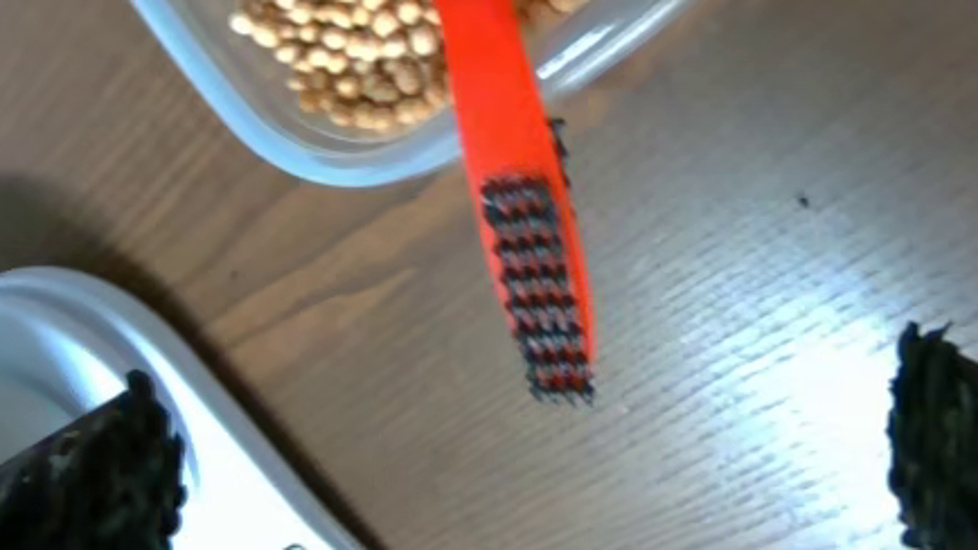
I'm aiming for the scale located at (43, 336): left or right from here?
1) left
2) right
1
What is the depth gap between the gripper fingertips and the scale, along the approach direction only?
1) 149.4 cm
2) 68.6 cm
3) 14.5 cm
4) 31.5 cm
3
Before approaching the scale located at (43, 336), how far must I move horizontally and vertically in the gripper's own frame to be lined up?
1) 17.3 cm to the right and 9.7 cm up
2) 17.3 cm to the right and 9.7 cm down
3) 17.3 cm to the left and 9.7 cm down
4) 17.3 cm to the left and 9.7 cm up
3
